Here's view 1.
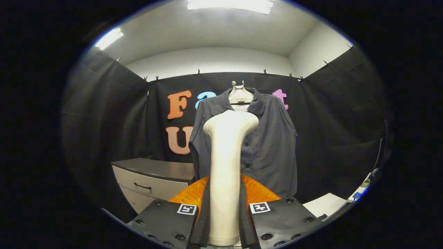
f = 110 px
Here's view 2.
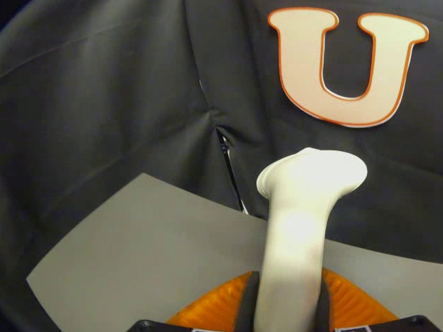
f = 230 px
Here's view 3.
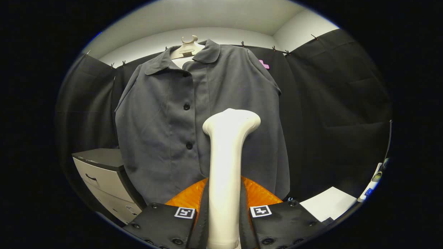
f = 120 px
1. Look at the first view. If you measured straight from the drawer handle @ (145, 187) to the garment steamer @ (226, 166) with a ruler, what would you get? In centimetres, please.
55.5
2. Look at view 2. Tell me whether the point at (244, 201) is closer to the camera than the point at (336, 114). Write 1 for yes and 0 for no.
0
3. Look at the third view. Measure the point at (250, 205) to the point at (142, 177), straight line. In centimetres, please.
27.1
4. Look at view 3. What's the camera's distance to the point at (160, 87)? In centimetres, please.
26.4
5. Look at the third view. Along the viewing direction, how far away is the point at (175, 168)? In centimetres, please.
23.6
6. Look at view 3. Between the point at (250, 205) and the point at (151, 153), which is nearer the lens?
point at (250, 205)
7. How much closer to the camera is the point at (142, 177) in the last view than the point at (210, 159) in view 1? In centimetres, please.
21.9
